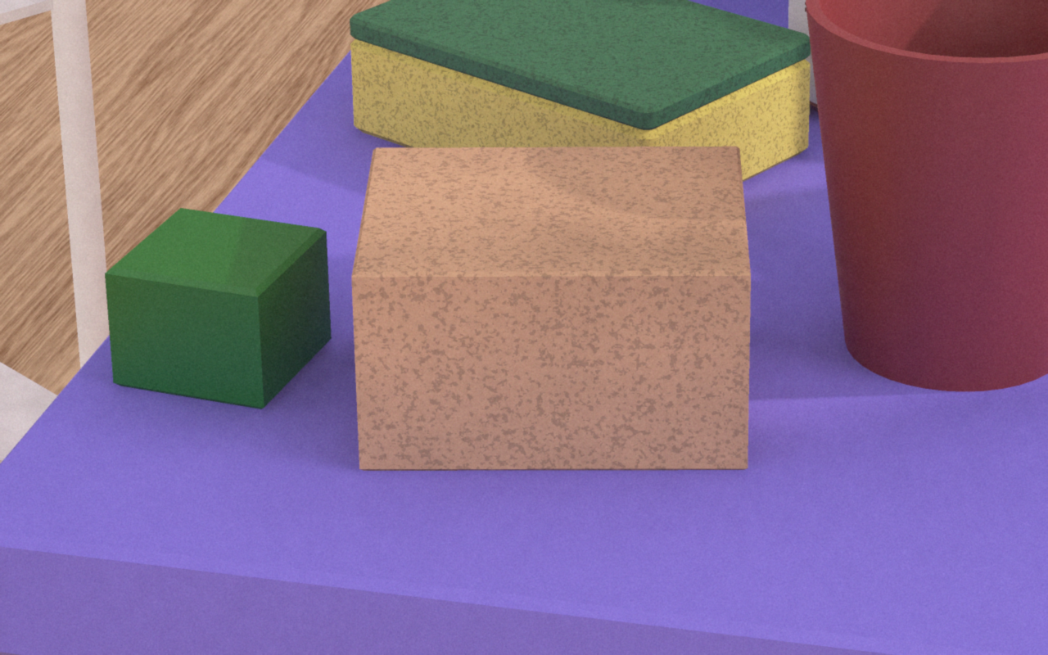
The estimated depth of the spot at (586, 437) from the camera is 0.705 m.
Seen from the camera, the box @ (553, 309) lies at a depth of 0.692 m.
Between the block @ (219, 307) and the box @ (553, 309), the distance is 0.082 m.
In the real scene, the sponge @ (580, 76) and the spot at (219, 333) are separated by 0.141 m, point to point.
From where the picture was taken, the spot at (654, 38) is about 0.850 m away.
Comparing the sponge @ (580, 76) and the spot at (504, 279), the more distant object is the sponge @ (580, 76).
